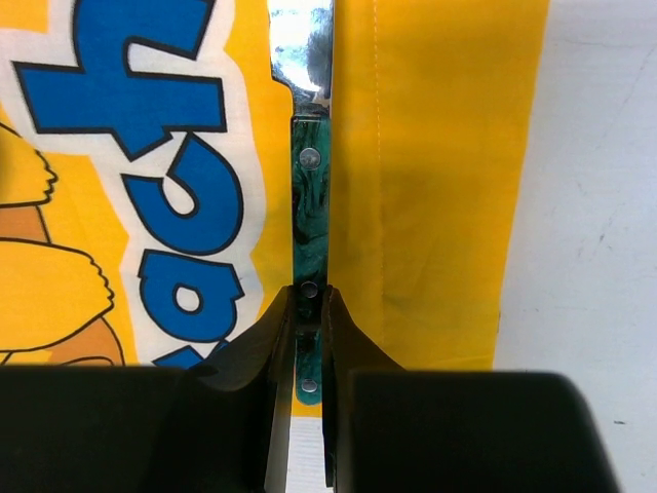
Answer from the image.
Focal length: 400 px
> Need to know how much deeper the spot at x=36, y=336 is than the knife near x=309, y=196.
[A] 7 cm [B] 11 cm [C] 16 cm [D] 5 cm
[A]
> the depth at the spot at x=72, y=414?
[A] 3 cm [B] 7 cm [C] 10 cm [D] 5 cm
[A]
> What's the z-distance of the spot at x=275, y=29 from the camera?
[A] 23 cm [B] 5 cm [C] 11 cm
[C]
